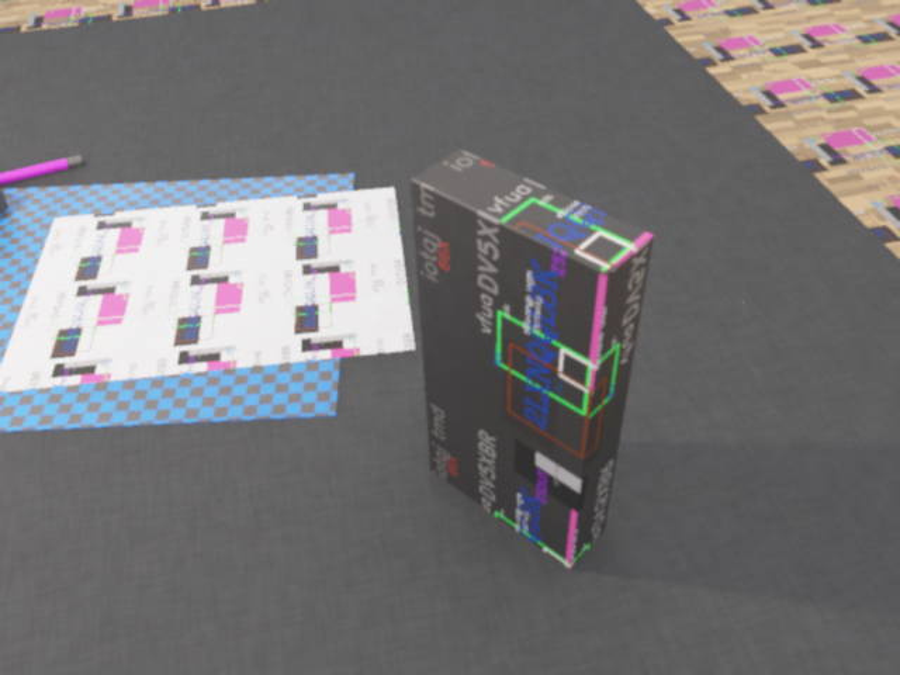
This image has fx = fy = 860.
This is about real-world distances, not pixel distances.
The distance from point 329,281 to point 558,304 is 34.2 centimeters.
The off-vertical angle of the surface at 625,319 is 0°.
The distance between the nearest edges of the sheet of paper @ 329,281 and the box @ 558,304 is 9.1 centimeters.
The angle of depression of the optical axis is 43°.
